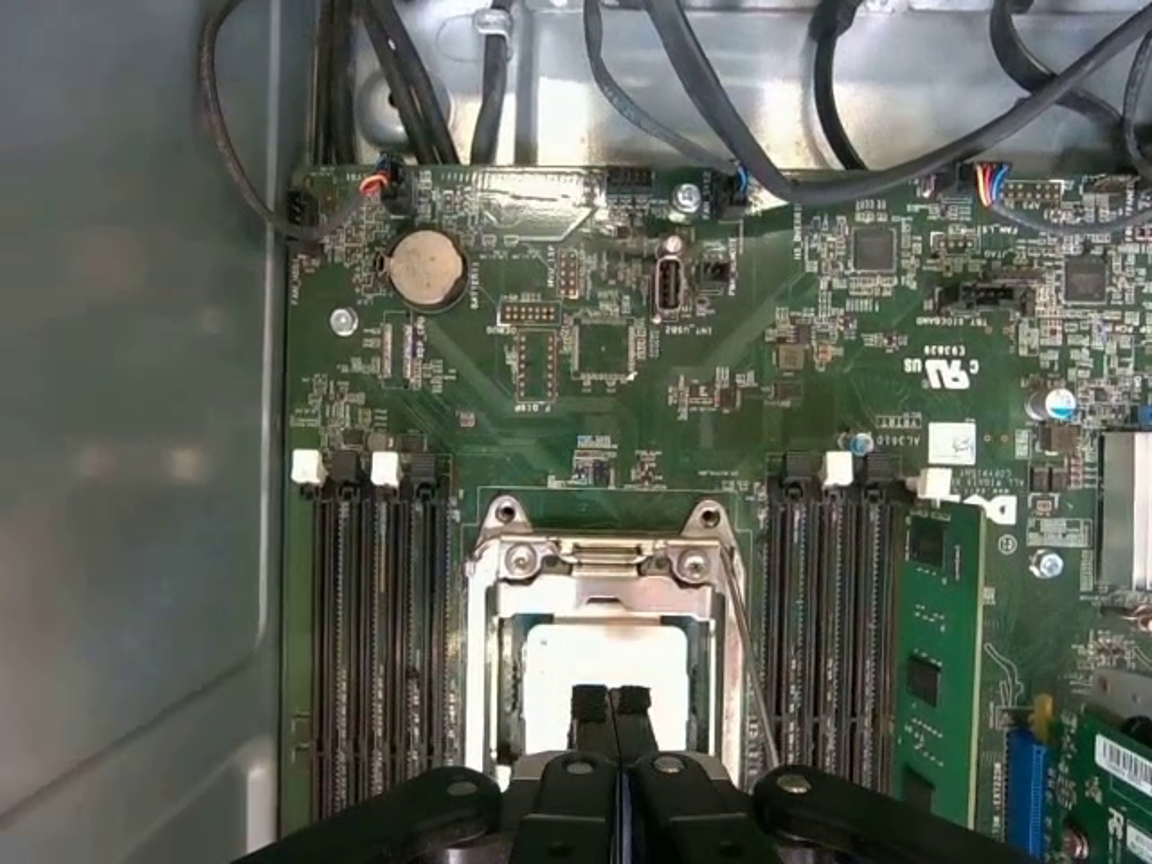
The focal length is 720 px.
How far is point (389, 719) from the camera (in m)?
0.20
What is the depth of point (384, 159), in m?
0.18
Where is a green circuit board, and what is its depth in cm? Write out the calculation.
Pixel: (821, 333)
Edges: (286, 497), (1096, 505)
Size in pixels = √((1096 - 286)² + (505 - 497)²) = 810 px
Actual size ≈ 22.3 cm
Distance from the camera = focal length · actual size / size in pixels = 720 · 22.3 / 810 = 19.8 cm
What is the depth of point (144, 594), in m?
0.14
